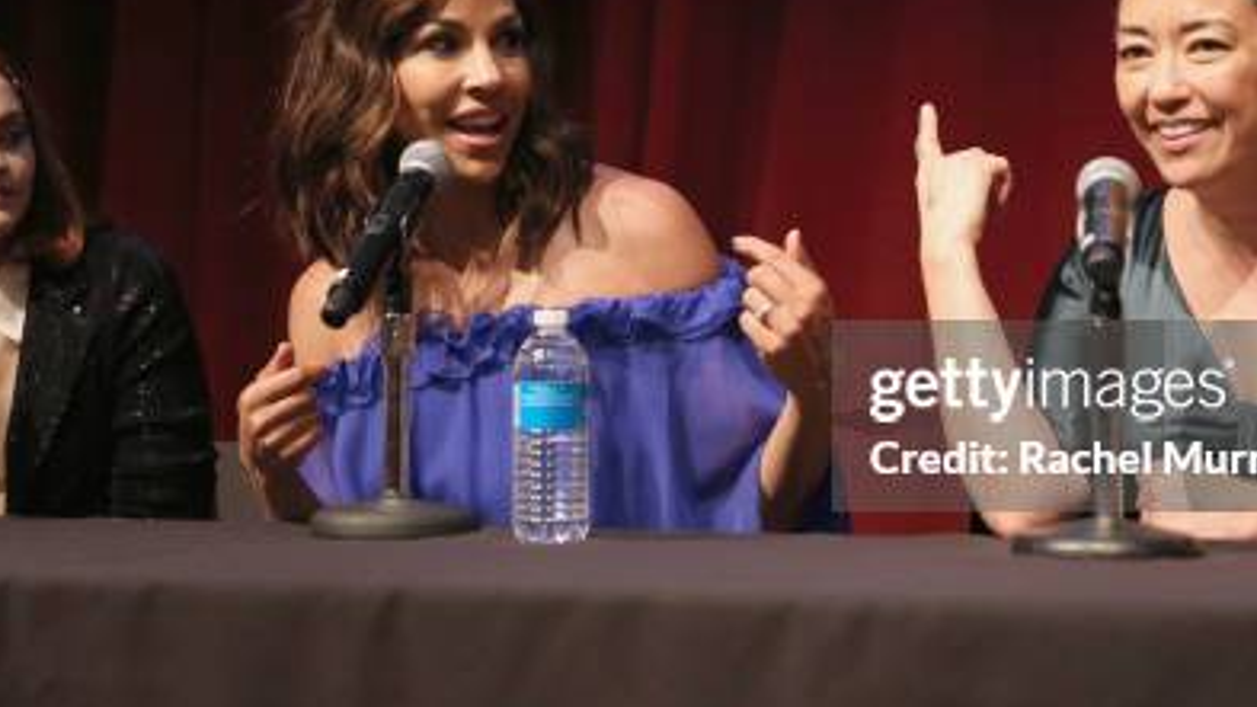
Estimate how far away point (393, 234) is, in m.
2.17
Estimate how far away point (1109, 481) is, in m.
1.92
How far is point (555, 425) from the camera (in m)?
2.22
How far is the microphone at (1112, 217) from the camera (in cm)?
193.0
